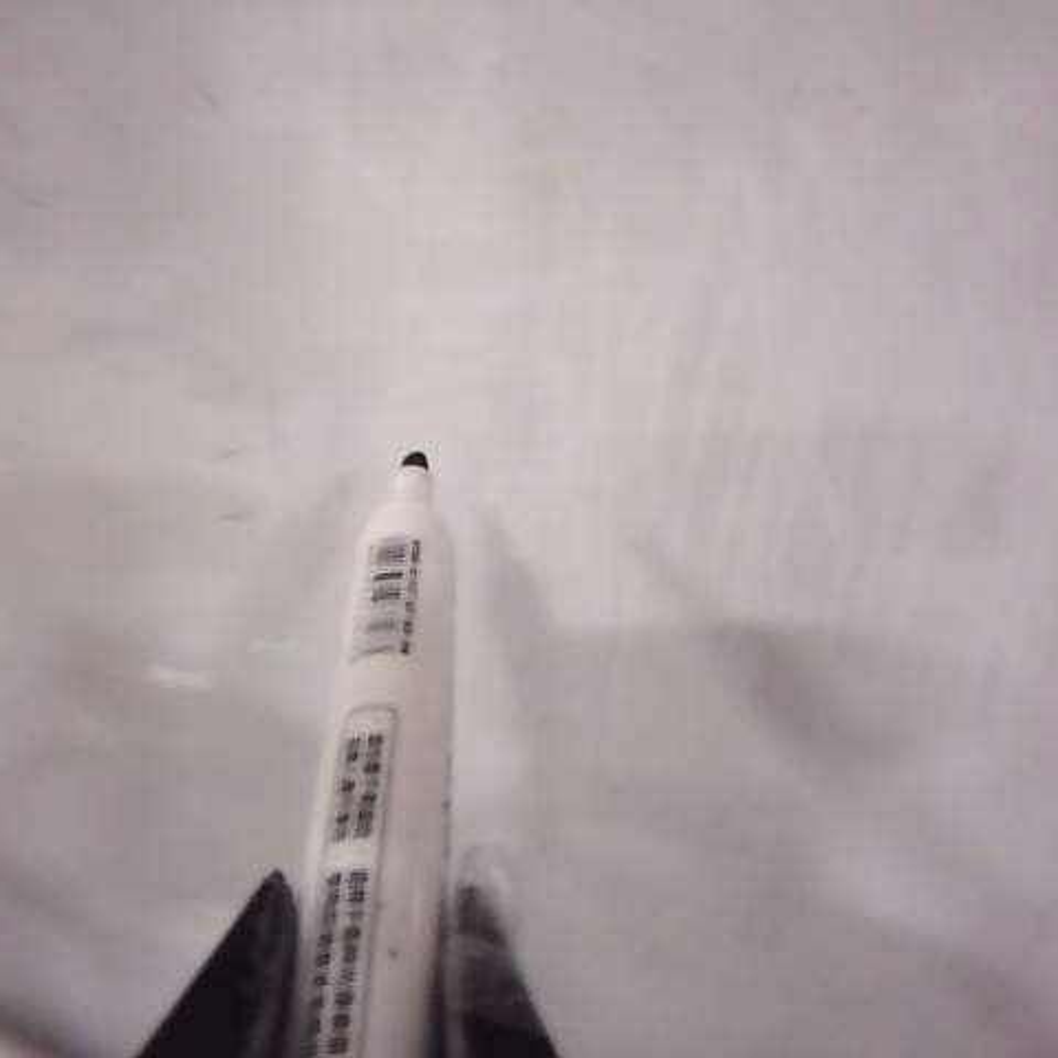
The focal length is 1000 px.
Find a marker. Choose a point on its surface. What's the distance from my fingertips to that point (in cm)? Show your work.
Where the fingertips would meet: at (359, 915), depth ≈ 9.6 cm
Marker: at (380, 836), depth ≈ 9.7 cm
Forward = object depth - fingertip depth = 9.7 - 9.6 = 0.1 cm
Right of the fingertips ≈ 0.2 cm
Down from the fingertips ≈ -0.7 cm
Straight-line distance = √(forward² + right² + down²) = √(0.1² + 0.2² + (-0.7)²) = 0.7 cm
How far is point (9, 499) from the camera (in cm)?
27.9
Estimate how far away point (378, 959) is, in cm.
8.6
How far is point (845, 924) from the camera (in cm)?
22.1
